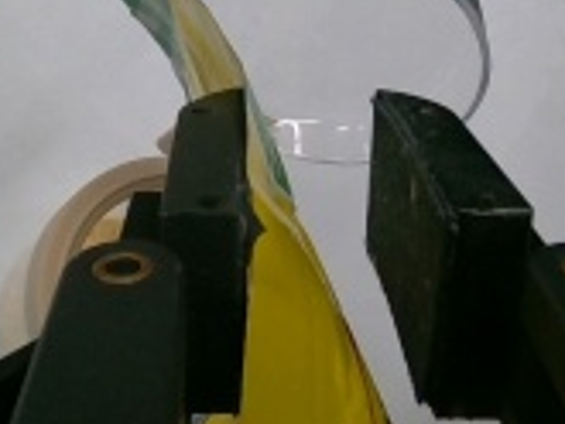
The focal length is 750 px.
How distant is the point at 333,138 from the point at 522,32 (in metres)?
0.262

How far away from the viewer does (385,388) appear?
13.45 inches

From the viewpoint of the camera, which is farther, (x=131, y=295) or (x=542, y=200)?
(x=542, y=200)

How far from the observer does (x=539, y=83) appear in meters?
0.426

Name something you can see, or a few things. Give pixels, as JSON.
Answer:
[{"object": "beige ring", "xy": [77, 230]}, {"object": "glass", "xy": [347, 25]}]

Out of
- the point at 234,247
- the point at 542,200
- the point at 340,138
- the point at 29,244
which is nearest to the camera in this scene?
the point at 234,247

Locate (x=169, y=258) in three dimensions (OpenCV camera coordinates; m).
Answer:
(-0.012, 0.005, 0.075)

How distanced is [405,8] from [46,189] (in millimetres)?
176

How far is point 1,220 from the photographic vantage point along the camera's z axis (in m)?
0.280

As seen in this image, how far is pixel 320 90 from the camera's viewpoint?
0.665ft

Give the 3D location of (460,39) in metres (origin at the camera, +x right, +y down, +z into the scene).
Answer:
(0.041, -0.040, 0.173)

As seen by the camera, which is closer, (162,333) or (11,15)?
(162,333)

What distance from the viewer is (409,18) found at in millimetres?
172

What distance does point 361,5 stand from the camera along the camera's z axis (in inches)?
6.76

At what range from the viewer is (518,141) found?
1.339ft

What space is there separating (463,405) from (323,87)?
0.126 metres

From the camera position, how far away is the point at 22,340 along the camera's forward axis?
0.902ft
